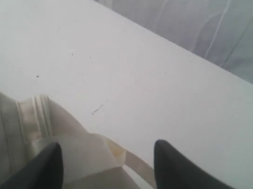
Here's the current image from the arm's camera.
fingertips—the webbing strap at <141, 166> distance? The distance separating the webbing strap at <141, 166> from the fingertips is 22.9 cm.
